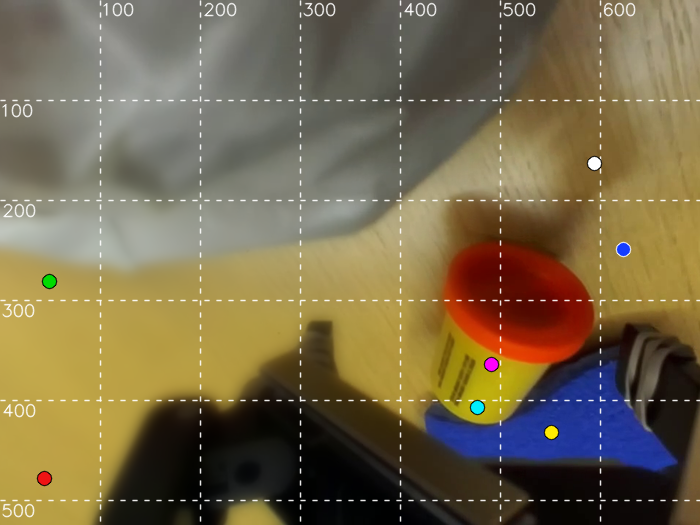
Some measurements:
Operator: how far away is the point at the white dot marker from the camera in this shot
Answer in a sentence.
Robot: I'd estimate 17.5cm.
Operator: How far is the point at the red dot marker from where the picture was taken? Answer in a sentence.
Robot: It's 33.2cm away.
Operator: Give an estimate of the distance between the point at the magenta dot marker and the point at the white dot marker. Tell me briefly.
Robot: Estimated: 7.5cm.
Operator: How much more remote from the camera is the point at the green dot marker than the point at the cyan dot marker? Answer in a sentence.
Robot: The point at the green dot marker is 4.9cm farther back.
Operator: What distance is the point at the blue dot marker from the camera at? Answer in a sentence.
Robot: The camera is 19.0cm from the point at the blue dot marker.
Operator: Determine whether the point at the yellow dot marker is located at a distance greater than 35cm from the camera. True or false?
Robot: False.
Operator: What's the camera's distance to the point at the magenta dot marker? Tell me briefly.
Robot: Roughly 17.4cm.
